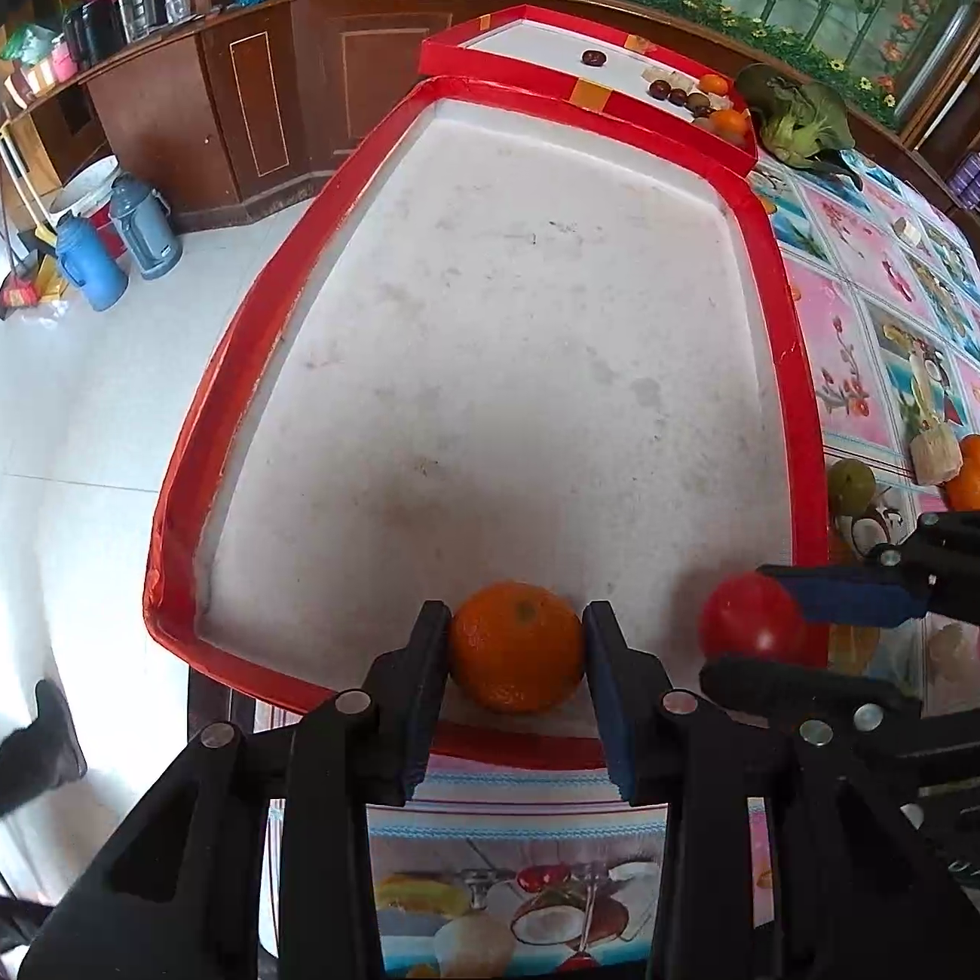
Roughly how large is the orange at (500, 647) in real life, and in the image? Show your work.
Physical size ≈ 3.2 cm
Opposite edges: (449, 647), (583, 647)
Apparent size = 583 - 449 = 134 px
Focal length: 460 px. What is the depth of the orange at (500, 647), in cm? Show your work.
Depth = focal length · physical size / apparent size = 460 · 3.2 / 134 = 11.0 cm
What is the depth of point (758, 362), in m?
0.191
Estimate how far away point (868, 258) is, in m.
0.271
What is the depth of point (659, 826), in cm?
12.4
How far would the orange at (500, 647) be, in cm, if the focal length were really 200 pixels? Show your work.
Depth = focal length · physical size / apparent size = 200 · 3.2 / 134 = 4.8 cm
